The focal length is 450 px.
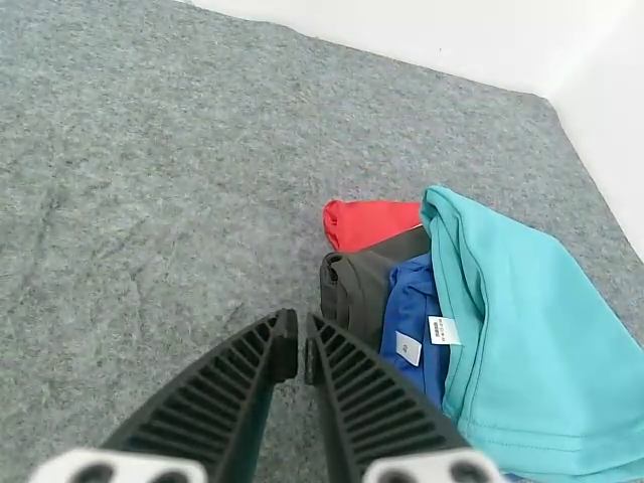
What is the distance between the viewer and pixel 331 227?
0.349 meters

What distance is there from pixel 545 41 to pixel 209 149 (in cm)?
46.1

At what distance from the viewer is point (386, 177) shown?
41.7 centimetres

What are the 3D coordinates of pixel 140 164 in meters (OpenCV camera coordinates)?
(-0.140, -0.057, 0.334)

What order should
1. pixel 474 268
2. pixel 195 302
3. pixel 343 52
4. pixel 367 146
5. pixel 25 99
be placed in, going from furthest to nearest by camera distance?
pixel 343 52
pixel 367 146
pixel 25 99
pixel 195 302
pixel 474 268

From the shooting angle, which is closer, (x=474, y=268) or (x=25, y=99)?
(x=474, y=268)

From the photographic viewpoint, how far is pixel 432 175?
0.440 meters

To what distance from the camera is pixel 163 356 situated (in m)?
0.266

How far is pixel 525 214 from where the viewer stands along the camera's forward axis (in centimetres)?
45.4

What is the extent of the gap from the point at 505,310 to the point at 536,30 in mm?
474

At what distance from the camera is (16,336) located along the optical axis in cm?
24.6

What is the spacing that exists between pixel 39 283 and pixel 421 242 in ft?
0.771

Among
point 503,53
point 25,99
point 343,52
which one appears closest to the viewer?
point 25,99

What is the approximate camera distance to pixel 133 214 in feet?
1.016

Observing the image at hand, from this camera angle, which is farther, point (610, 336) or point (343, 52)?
point (343, 52)

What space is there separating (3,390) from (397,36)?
517 millimetres

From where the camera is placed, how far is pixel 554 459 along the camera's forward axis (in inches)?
8.55

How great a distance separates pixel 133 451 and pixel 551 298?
22.9 centimetres

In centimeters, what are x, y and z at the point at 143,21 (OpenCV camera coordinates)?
(-17.4, -20.4, 42.1)

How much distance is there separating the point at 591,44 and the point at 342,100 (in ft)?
1.187

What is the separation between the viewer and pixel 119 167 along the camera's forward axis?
326mm

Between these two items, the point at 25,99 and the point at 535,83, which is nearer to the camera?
the point at 25,99

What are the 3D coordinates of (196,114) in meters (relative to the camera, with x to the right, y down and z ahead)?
(-0.113, -0.107, 0.380)
